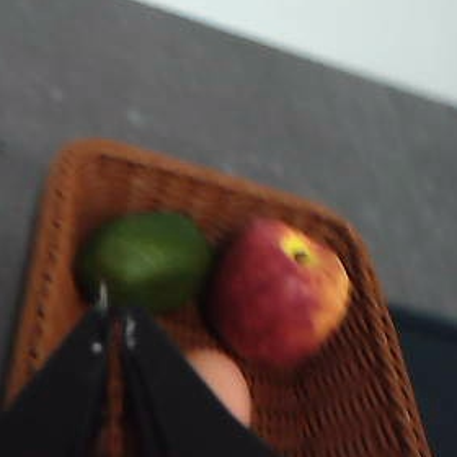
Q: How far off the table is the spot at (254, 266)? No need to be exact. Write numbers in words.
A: seventy-three millimetres
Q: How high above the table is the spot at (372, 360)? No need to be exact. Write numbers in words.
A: fifty-six millimetres
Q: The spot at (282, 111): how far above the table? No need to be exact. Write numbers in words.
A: zero millimetres
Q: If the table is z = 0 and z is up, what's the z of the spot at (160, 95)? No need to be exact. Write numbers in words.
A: zero millimetres
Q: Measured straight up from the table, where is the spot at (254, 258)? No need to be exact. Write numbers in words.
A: seventy-five millimetres
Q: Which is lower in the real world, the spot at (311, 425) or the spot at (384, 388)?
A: the spot at (311, 425)
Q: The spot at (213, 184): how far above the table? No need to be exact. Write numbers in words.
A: sixty-four millimetres
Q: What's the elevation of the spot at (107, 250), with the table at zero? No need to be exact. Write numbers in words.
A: fifty-eight millimetres
